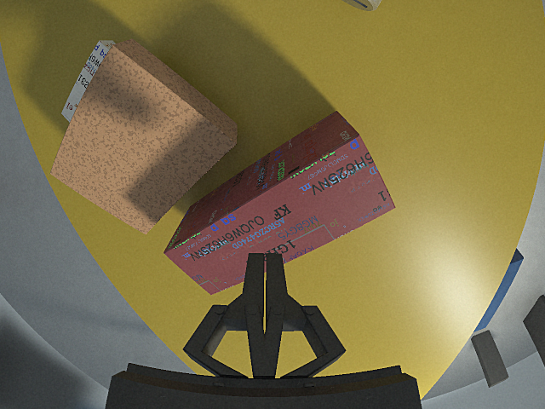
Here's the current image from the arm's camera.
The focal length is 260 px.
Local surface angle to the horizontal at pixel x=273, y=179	90 deg
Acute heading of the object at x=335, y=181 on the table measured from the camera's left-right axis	35 deg
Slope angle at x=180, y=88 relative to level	90 deg
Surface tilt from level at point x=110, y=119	14 deg
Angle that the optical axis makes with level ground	59 deg
